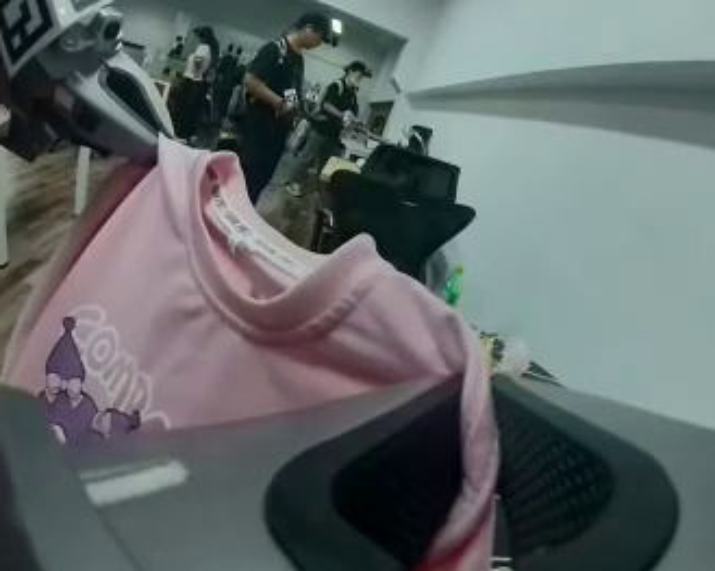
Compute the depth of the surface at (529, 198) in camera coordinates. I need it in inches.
45.1 inches.

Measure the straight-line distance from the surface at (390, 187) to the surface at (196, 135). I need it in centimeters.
438.3 centimeters.

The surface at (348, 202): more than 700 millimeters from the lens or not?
Yes.

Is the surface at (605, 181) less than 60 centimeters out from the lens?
No.

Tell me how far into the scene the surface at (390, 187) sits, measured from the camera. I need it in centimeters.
103.0 centimeters.

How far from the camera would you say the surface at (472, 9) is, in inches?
71.4 inches.

